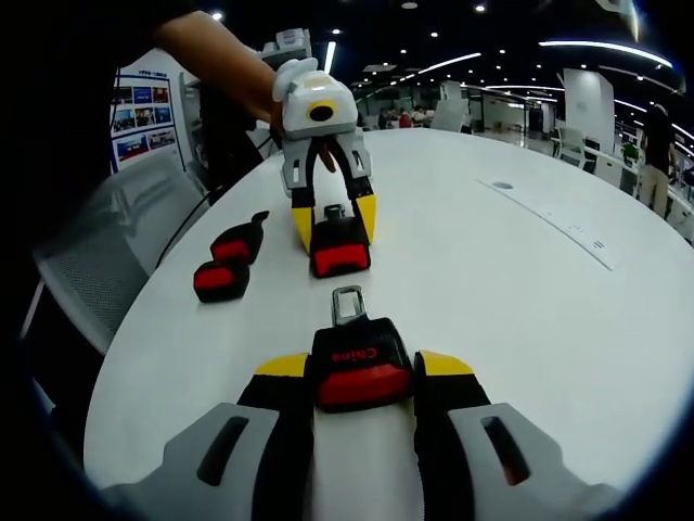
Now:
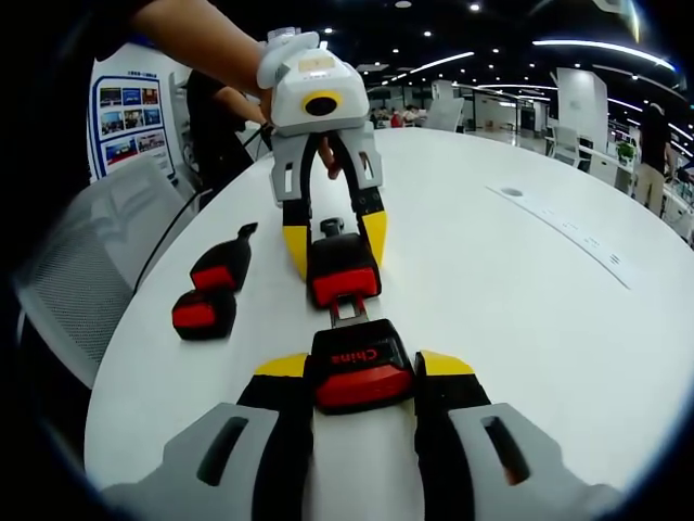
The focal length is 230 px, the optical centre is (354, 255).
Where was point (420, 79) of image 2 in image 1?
[428, 80]
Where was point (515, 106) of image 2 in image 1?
[523, 108]
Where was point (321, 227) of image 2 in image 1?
[325, 211]
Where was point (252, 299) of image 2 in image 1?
[263, 272]
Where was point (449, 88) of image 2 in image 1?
[457, 89]
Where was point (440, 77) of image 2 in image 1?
[448, 78]
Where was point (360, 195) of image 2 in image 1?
[353, 183]
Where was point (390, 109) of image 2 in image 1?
[399, 109]
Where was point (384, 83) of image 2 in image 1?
[392, 83]
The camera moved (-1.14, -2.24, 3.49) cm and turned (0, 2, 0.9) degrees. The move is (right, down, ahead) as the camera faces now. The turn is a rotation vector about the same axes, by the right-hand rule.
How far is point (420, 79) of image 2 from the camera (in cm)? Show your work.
Same point in image 1: (428, 80)
Lens distortion: too large to triangulate
Depth ~ 491.8 cm
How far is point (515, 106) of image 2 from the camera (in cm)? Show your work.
Same point in image 1: (523, 108)
Lens distortion: too large to triangulate
Depth ~ 394.8 cm
